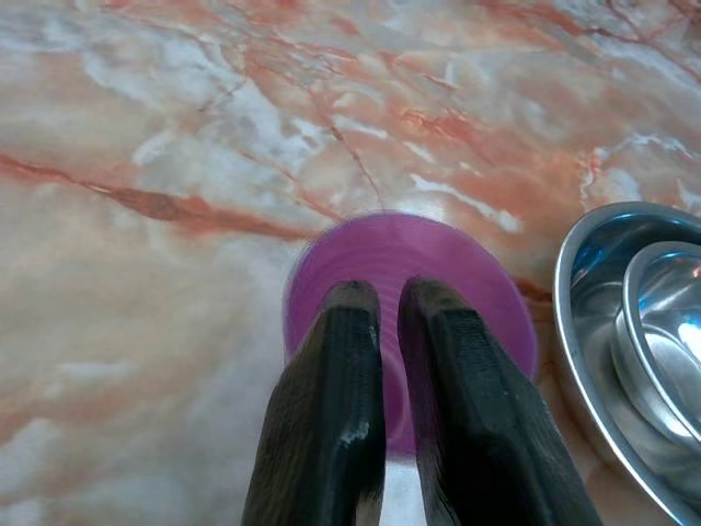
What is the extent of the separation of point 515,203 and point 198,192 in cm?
18.0

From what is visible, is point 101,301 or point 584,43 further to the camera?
point 584,43

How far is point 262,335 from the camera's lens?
7.28 inches

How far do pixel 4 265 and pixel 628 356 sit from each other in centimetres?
25.0

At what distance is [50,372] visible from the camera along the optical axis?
0.523 ft

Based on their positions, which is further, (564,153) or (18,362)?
(564,153)

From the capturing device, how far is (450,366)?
66 mm

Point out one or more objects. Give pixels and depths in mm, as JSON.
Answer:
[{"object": "cup", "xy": [438, 263], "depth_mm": 182}]

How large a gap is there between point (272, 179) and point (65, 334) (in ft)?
0.379

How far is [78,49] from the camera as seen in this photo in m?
0.245

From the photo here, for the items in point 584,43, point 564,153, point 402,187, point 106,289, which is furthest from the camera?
point 584,43

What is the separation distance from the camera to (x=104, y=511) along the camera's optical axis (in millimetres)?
143

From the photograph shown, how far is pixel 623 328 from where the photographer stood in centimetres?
17.8

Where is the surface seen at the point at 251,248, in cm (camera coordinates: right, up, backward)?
(-4.7, 0.7, -20.6)

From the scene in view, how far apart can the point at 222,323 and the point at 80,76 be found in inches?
6.42

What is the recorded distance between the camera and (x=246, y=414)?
6.58 inches

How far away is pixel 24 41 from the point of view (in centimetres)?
23.8

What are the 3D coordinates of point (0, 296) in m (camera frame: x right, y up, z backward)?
(-0.135, -0.013, -0.169)
